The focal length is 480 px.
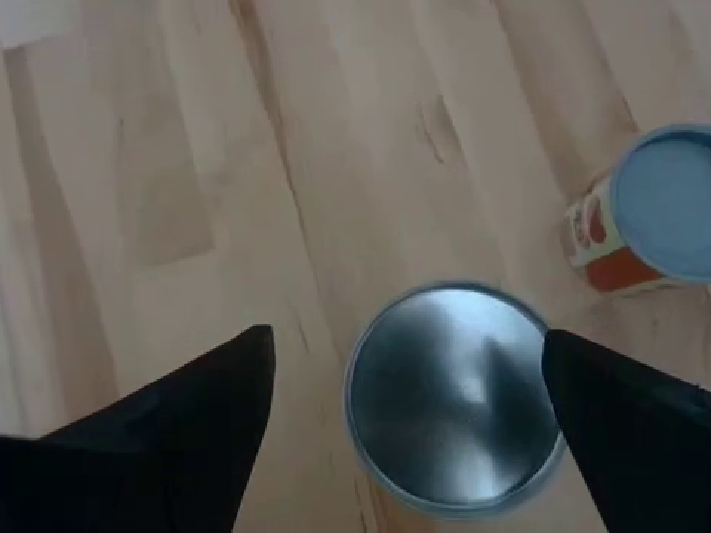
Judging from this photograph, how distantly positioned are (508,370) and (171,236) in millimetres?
190

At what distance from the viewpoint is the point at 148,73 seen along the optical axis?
0.272 meters

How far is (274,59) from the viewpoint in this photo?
0.268 m

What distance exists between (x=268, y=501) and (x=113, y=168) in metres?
0.191

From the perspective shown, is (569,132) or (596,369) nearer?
(596,369)

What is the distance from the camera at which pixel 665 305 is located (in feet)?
0.751

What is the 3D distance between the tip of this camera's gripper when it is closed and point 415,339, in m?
0.028

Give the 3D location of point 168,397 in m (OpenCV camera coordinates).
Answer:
(-0.027, 0.019, 0.070)

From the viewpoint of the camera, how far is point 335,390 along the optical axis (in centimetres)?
23.4

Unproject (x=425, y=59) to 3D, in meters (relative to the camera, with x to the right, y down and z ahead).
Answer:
(0.039, -0.113, 0.261)

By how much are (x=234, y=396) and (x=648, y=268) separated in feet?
0.560

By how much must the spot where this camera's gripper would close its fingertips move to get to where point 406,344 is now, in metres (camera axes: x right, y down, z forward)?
(0.000, 0.002, 0.028)

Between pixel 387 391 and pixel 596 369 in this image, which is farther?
pixel 387 391

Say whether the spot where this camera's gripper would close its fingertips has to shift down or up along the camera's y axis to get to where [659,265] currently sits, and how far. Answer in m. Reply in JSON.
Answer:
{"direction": "up", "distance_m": 0.020}

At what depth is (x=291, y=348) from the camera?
0.783ft

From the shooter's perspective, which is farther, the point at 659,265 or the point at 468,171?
the point at 468,171

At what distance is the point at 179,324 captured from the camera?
24.5 cm

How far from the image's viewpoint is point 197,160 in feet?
0.855

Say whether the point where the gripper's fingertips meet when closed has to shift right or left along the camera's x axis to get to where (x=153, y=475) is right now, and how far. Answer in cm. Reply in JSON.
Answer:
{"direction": "left", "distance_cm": 3.9}

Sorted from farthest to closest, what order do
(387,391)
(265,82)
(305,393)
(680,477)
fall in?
(265,82)
(305,393)
(387,391)
(680,477)

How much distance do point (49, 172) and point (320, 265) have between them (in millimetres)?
158

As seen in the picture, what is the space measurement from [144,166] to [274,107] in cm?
7.7

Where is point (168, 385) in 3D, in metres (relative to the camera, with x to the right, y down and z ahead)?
(-0.029, 0.018, 0.075)

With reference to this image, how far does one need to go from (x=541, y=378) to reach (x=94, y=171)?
24.8 cm

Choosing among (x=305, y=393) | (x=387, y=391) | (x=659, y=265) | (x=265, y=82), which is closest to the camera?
(x=387, y=391)

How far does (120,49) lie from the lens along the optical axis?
276mm

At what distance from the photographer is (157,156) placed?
0.862 ft
